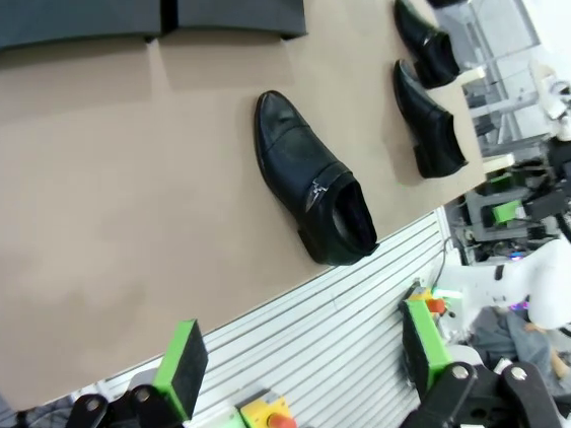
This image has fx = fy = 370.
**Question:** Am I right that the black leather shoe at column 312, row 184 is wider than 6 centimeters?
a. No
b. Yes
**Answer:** b.

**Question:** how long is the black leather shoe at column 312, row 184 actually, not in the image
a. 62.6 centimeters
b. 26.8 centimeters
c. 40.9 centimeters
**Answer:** b.

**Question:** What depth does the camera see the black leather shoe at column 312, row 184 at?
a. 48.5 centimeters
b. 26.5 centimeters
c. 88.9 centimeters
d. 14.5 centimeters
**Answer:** a.

